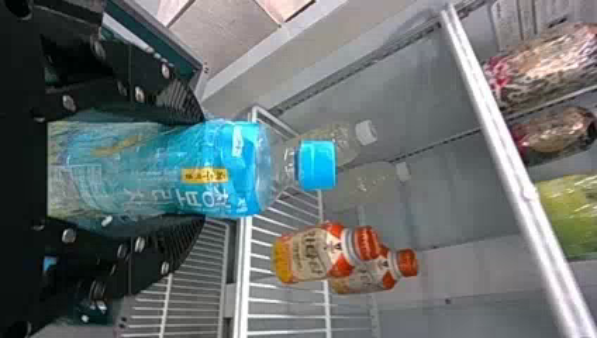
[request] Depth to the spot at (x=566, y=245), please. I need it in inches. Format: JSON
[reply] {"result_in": 9.8}
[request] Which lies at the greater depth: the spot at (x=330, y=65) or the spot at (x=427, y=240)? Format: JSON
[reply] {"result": "spot at (x=427, y=240)"}
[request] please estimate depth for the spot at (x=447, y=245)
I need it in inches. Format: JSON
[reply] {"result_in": 21.9}
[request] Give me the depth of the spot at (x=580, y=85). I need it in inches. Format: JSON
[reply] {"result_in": 11.2}
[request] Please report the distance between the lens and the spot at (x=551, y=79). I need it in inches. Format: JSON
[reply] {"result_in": 11.2}
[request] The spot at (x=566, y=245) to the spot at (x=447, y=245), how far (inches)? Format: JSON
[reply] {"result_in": 12.6}
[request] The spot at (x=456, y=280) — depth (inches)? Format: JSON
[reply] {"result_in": 20.2}
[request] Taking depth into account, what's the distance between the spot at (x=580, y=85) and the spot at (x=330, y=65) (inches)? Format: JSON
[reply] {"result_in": 10.4}
